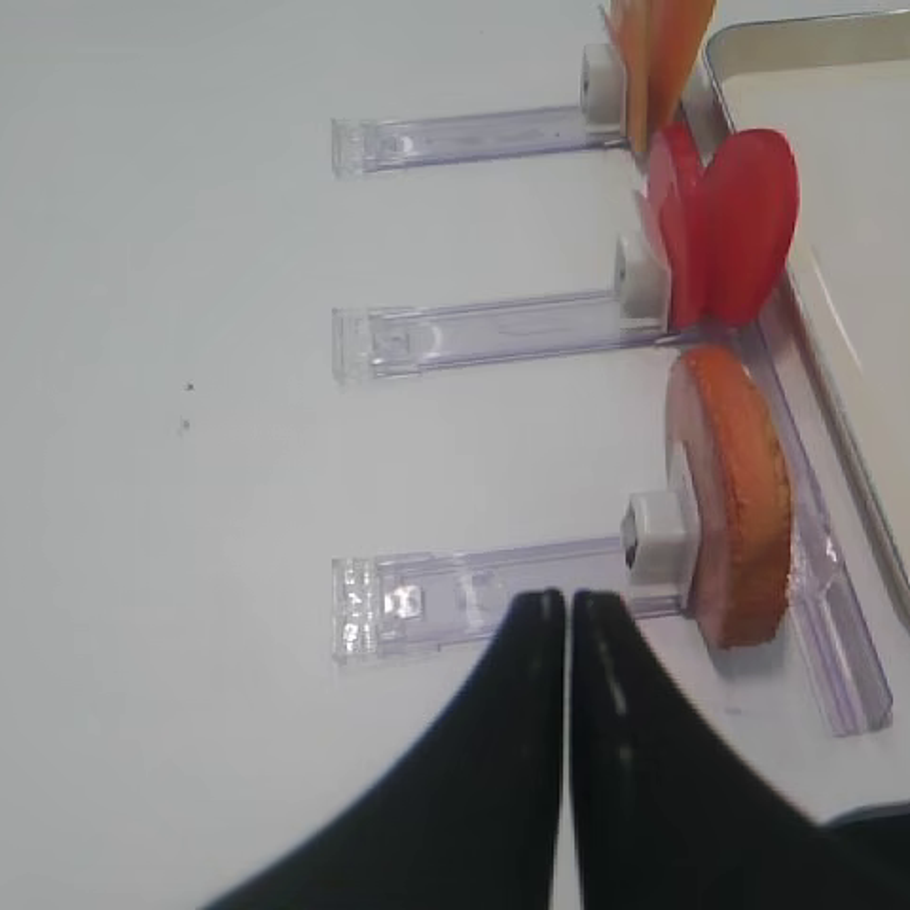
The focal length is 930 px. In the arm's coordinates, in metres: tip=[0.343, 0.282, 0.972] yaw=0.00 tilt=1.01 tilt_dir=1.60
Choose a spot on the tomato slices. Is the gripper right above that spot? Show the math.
Tomato slices: at (727, 224)
Spot straight below the gripper: (595, 900)
Error right in the picture ≈ 0.063 m
Error up in the picture ≈ 0.237 m
Picture right, in the arm's axes = (cos(yaw), sin(yaw)) = (cos(0.00), sin(0.00)) = (1.000, 0.000)
Picture up, in the arm's axes = (-sin(yaw), cos(yaw)) = (0.000, 1.000)
Move = error right × picture right + error up × picture up = 0.063 × (1.000, 0.000) + 0.237 × (0.000, 1.000) = (0.063, 0.237) m
Goal = tip + move = (0.343, 0.282) + (0.063, 0.237) = (0.406, 0.519) m
Length of the move = √(0.063² + 0.237²) = 0.245 m
Lined up (within 0.02 m)? 0.245 ≥ 0.02, so no
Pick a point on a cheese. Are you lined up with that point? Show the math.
Cheese: at (658, 54)
Spot straight below the gripper: (595, 900)
Error right in the picture ≈ 0.043 m
Error up in the picture ≈ 0.342 m
Picture right, in the arm's axes = (cos(yaw), sin(yaw)) = (cos(0.00), sin(0.00)) = (1.000, 0.000)
Picture up, in the arm's axes = (-sin(yaw), cos(yaw)) = (0.000, 1.000)
Move = error right × picture right + error up × picture up = 0.043 × (1.000, 0.000) + 0.342 × (0.000, 1.000) = (0.043, 0.342) m
Goal = tip + move = (0.343, 0.282) + (0.043, 0.342) = (0.386, 0.624) m
Length of the move = √(0.043² + 0.342²) = 0.345 m
Lined up (within 0.02 m)? 0.345 ≥ 0.02, so no
